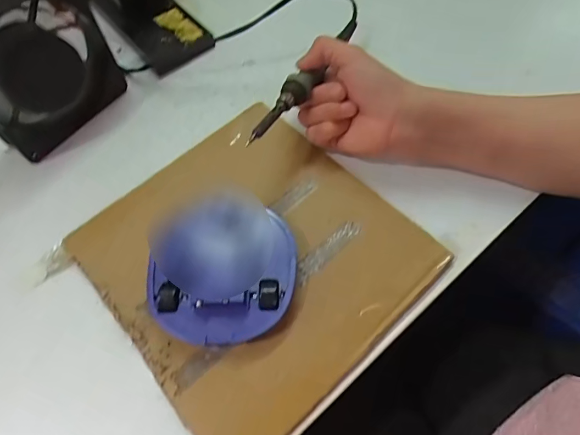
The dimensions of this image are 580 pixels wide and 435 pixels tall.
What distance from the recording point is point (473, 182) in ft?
1.19

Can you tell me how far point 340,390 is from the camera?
0.924 ft

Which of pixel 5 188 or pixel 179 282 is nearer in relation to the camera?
pixel 179 282

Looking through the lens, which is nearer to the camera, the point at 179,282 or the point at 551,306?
the point at 179,282

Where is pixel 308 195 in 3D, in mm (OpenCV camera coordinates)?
(15, -19, 350)

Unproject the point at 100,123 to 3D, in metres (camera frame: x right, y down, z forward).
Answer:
(-0.185, -0.092, 0.411)

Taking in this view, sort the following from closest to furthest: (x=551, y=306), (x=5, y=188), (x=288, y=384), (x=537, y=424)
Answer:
(x=288, y=384) < (x=537, y=424) < (x=5, y=188) < (x=551, y=306)

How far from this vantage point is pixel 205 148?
1.238 feet

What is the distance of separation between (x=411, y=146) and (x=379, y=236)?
0.251ft

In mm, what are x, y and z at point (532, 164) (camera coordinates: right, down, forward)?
(193, -42, 334)

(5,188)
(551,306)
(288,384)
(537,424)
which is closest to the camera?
(288,384)

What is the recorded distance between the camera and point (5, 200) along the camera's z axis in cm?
36.9

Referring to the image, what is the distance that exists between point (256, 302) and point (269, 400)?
0.210ft

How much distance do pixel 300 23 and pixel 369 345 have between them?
1.045 feet

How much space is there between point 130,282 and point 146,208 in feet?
0.21

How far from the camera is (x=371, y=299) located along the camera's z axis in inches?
11.97

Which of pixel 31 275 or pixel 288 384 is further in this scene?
pixel 31 275

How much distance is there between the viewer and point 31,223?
35.7 centimetres

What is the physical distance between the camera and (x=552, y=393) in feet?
1.13

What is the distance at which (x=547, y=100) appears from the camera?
335mm

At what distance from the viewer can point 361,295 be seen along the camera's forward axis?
12.07 inches

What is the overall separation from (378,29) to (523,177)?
0.72 m

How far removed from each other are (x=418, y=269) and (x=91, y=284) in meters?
0.25
